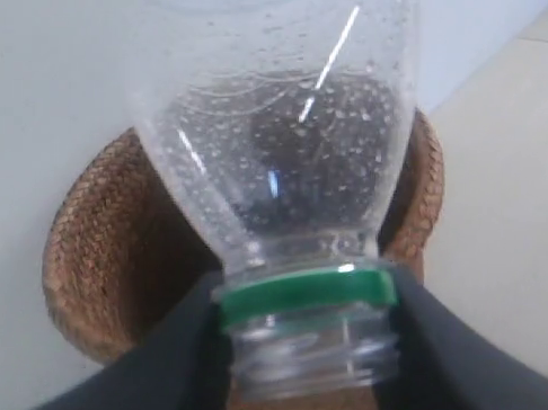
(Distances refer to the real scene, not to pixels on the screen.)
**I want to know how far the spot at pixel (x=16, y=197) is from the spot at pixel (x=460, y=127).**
51.5 centimetres

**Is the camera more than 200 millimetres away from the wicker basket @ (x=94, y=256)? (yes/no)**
Yes

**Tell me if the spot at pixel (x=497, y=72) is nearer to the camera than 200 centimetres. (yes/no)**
Yes

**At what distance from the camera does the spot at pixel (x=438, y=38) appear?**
66.9 centimetres

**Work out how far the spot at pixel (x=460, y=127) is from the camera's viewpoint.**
69.5 centimetres

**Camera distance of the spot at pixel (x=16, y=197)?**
42.5 centimetres

